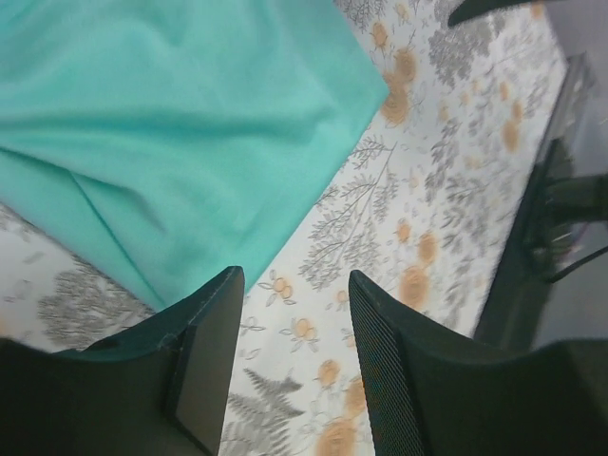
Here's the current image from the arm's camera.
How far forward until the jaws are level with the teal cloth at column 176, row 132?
Roughly 98 millimeters.
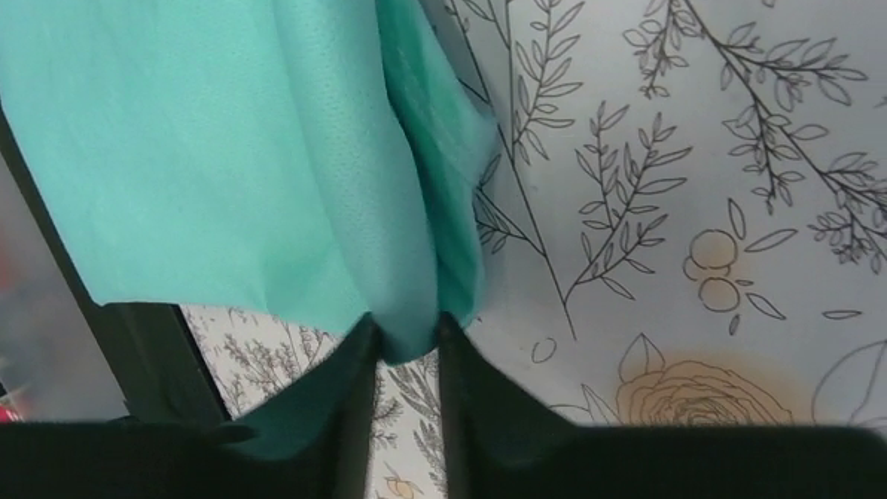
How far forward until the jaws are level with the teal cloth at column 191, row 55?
Roughly 61 millimeters.
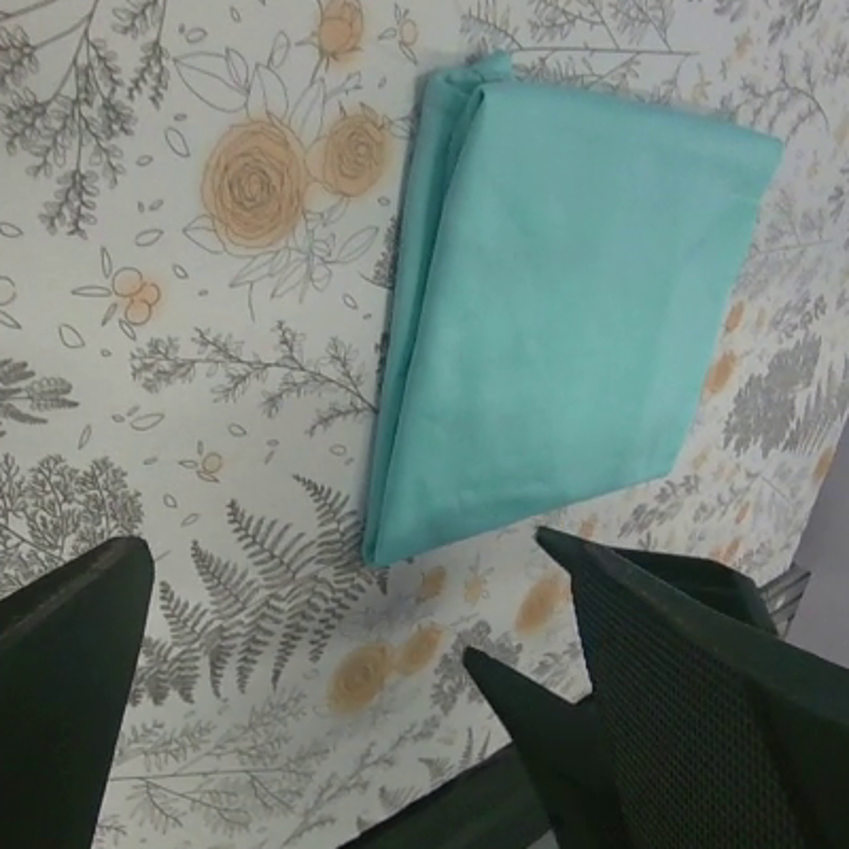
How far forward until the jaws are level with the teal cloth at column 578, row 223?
Roughly 221 millimeters.
